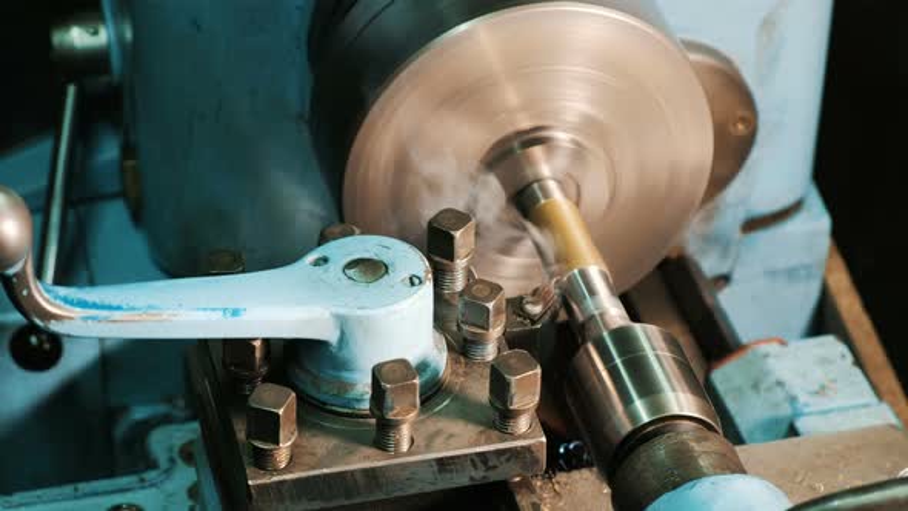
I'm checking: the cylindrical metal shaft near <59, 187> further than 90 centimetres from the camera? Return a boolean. true
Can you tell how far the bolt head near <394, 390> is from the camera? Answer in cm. 89.8 centimetres
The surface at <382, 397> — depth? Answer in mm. 897 millimetres
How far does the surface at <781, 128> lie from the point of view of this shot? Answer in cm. 128.7 centimetres
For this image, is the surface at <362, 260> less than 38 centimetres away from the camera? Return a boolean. false
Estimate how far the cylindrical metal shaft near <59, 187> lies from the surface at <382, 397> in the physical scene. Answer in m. 0.434 metres
